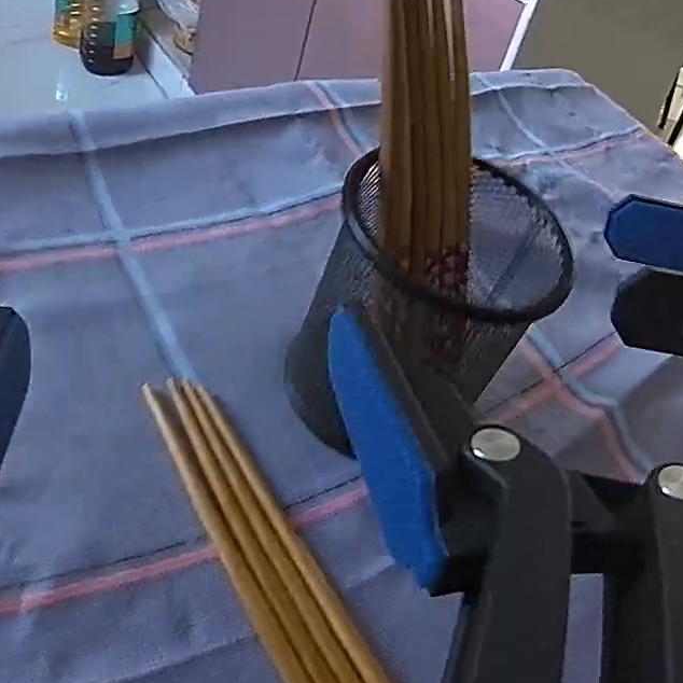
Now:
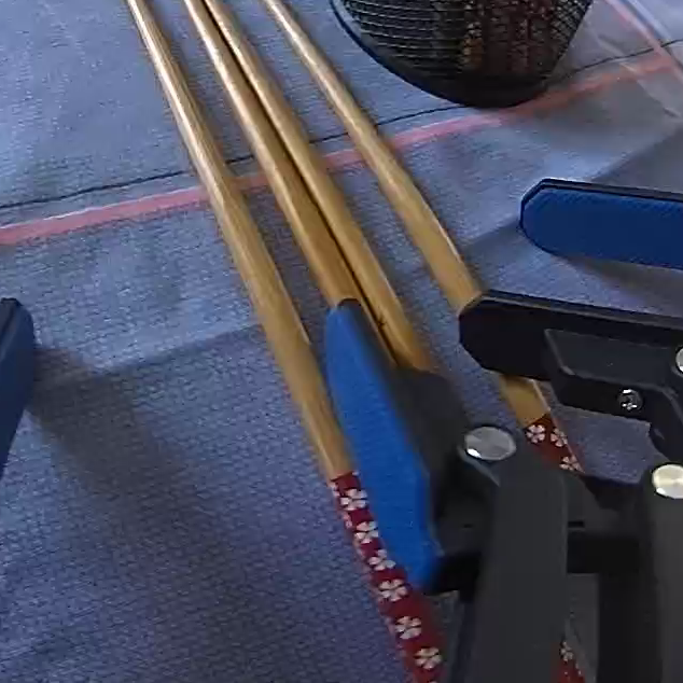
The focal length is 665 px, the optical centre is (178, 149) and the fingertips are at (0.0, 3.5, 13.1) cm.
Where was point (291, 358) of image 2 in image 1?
[275, 645]
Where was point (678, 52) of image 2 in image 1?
[566, 374]
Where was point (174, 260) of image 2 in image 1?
[184, 603]
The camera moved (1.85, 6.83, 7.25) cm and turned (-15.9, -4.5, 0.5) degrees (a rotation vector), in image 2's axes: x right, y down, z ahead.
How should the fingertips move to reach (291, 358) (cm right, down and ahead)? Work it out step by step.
Same point in image 1: (275, 645)
Lens distortion: too large to triangulate
Estimated depth ~ 12.2 cm
Right of the camera ~ 2.2 cm
Down from the camera ~ 4.0 cm
From the fingertips = (right, down, depth) - fingertips = (2.2, 4.0, 12.2) - (0.0, 3.5, 13.1) = (2.2, 0.5, -0.9) cm
Between the fingers? maybe
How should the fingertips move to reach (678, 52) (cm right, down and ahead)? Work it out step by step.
Same point in image 1: (566, 374)
Lens distortion: too large to triangulate
Estimated depth ~ 19.7 cm
Right of the camera ~ 18.9 cm
Down from the camera ~ -3.7 cm
From the fingertips = (right, down, depth) - fingertips = (18.9, -3.7, 19.7) - (0.0, 3.5, 13.1) = (18.9, -7.2, 6.6) cm
Between the fingers? no
